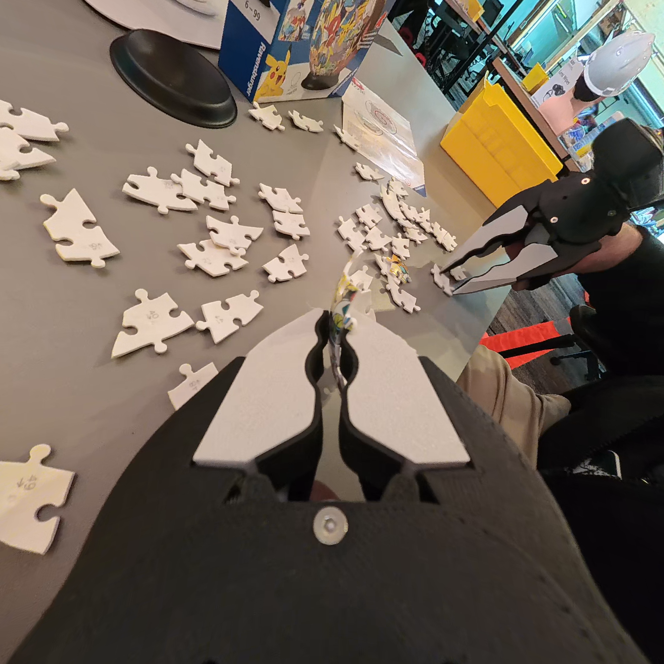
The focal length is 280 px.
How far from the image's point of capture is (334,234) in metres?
0.264

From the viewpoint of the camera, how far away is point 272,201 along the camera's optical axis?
231mm

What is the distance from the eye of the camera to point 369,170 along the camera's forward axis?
1.138 feet

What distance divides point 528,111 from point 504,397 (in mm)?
1711

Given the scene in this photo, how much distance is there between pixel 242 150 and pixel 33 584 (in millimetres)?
285

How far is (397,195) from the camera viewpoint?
0.361 metres

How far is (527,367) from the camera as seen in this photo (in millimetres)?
1981

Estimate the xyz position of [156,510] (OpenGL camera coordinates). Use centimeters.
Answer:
(-3.4, -3.5, -5.4)

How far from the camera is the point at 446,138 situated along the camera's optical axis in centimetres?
53.9

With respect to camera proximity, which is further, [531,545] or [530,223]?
[530,223]

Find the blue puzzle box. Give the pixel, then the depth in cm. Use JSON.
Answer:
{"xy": [298, 46], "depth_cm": 26.0}

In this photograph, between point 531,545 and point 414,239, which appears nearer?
point 531,545

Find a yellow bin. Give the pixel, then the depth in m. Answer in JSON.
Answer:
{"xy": [499, 143], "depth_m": 0.509}

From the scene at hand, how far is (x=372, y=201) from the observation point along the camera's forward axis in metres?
0.326

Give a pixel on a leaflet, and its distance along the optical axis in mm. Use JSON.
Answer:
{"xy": [380, 132], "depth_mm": 410}

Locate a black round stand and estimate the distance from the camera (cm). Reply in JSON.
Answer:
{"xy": [172, 77], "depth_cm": 21.2}

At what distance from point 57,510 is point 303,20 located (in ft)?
1.221

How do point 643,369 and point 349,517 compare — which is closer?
point 349,517

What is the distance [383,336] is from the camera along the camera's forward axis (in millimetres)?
104

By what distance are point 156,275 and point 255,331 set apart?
0.210 ft

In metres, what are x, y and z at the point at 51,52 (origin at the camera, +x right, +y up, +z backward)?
(-0.182, 0.181, -0.180)
